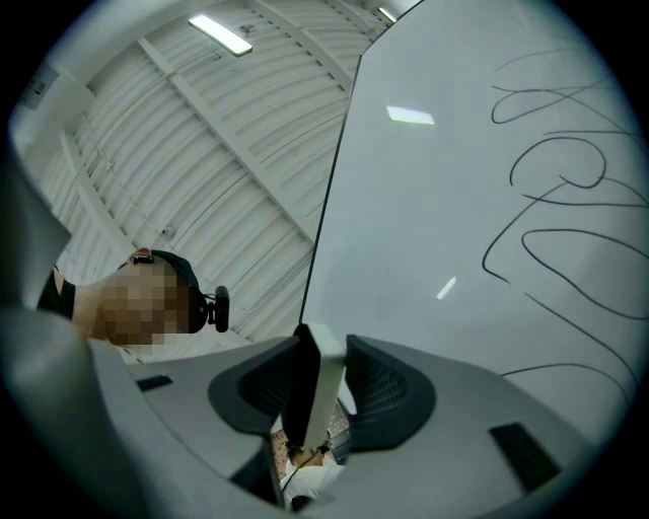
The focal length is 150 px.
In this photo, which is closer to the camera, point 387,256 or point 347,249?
point 387,256

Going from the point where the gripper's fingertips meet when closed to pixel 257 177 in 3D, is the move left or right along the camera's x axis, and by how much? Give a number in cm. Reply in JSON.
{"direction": "left", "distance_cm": 59.7}

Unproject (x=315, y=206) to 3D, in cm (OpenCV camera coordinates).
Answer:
(-8.0, -59.1, 167.9)

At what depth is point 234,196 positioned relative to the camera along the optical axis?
1.339 m

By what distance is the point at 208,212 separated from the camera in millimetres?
1272

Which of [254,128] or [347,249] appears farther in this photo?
[254,128]

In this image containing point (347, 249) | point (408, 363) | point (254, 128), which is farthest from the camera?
point (254, 128)

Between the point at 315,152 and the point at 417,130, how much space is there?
1.691m

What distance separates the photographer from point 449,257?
0.441 ft

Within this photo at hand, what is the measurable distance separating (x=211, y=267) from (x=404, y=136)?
5.912 ft

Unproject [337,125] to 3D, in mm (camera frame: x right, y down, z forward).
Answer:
(176, -1637, 1520)

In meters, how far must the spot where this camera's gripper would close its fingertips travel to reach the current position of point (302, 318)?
0.423

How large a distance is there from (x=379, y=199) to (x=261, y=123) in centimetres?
178.2

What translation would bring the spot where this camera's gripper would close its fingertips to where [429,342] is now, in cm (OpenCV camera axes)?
(12.5, 4.0, 3.0)

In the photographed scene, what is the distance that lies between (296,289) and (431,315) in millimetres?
1767

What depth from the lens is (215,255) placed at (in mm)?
1395

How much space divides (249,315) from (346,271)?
178.1 cm

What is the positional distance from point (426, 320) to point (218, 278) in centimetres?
180.9

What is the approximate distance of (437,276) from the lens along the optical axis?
14.4 centimetres

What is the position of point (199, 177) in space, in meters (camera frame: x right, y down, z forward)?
(-1.215, -0.791, 1.153)

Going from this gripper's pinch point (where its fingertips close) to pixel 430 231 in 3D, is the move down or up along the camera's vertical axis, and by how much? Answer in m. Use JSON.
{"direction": "up", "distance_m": 0.085}

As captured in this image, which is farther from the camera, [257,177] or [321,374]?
[257,177]

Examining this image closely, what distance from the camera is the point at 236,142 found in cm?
106.7

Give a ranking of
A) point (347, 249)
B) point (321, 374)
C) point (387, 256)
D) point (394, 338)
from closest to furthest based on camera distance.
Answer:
point (321, 374) → point (394, 338) → point (387, 256) → point (347, 249)

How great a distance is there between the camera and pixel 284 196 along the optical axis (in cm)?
136.8

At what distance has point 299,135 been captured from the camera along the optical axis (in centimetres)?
140.0

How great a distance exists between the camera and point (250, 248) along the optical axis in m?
1.519
